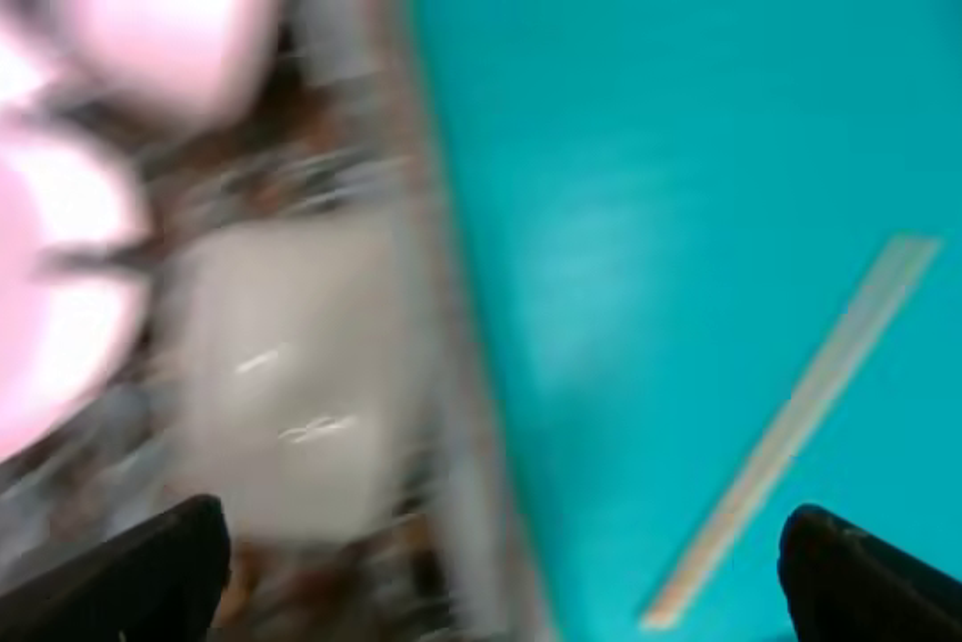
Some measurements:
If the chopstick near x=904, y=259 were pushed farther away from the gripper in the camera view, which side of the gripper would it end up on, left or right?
right

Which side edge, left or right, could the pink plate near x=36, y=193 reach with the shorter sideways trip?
left

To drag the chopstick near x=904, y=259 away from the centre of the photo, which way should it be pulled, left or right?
right

